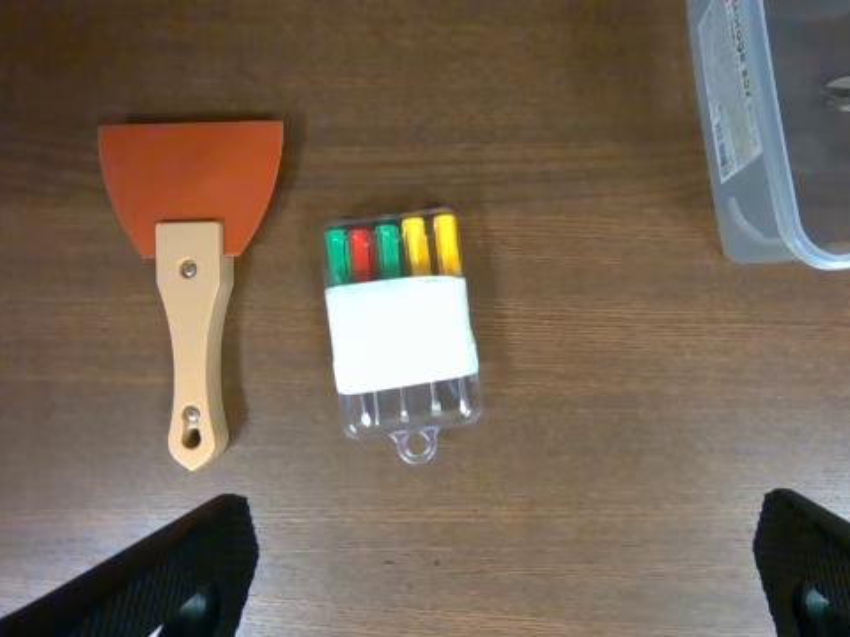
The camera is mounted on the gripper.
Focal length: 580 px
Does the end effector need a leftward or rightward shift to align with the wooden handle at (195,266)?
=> Left.
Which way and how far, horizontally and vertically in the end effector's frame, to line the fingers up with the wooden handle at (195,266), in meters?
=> 0.163 m left; 0.034 m down.
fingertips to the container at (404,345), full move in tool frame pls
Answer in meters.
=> 0.051 m left; 0.063 m down; 0.177 m forward.
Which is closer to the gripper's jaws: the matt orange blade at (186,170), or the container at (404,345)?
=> The container.
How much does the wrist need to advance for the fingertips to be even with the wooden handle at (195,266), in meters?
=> Approximately 0.209 m.
